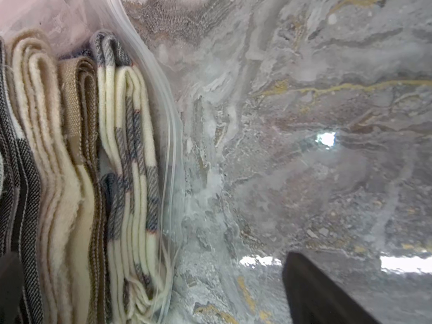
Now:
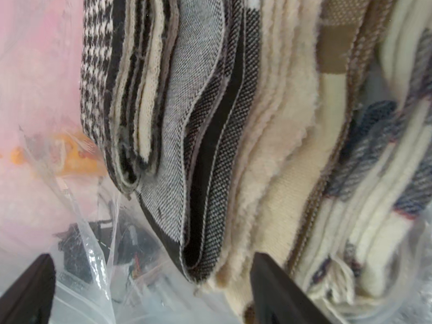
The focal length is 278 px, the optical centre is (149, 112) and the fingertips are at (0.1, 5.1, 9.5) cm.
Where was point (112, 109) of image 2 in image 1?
out of view
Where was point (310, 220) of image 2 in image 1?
[103, 261]
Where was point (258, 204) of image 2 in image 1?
[64, 267]
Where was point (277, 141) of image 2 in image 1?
[63, 218]
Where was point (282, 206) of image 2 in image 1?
[78, 262]
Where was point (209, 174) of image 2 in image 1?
[20, 264]
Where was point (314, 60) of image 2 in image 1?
[69, 159]
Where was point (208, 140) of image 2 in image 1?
[14, 238]
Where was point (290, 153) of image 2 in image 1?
[71, 224]
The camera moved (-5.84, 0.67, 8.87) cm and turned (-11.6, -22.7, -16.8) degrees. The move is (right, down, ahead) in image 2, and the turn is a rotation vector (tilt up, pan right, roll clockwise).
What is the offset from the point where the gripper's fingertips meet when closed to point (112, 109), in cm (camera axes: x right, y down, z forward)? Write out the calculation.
Match in image 1: out of view, so can't triangulate
Depth by eye ≈ 19.8 cm
Right of the camera = (x - centre x) · depth / focal length = (112 - 149) · 19.8 / 278 = -2.6 cm
Down from the camera = (y - centre y) · depth / focal length = (109 - 112) · 19.8 / 278 = -0.2 cm
Offset = (right, down, depth) - fingertips = (-2.6, -0.2, 19.8) - (0.1, 5.1, 9.5) = (-2.7, -5.3, 10.3) cm
Between the fingers? no
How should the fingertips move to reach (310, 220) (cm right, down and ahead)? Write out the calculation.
Match in image 1: (103, 261)
Lens distortion: small
Without the rotation = (103, 261) rotated by (11.6, 22.7, 16.8) degrees = (183, 192)
Shift in x = 183 - 310 = -127 px
Pixels from centre = 183 - 149 = 34 px
Depth = (focal length · move right - pixels from centre · move ahead) / shift = (278 · (-5.84) - 34 · 8.87) / (-127) = (-1623.52 - 301.58) / (-127) = -1925.1 / (-127) = 15.2 cm
Right of the camera ≈ 8.8 cm
Down from the camera ≈ 5.5 cm
Offset = (right, down, depth) - fingertips = (8.8, 5.5, 15.2) - (0.1, 5.1, 9.5) = (8.7, 0.4, 5.7) cm
Between the fingers? no
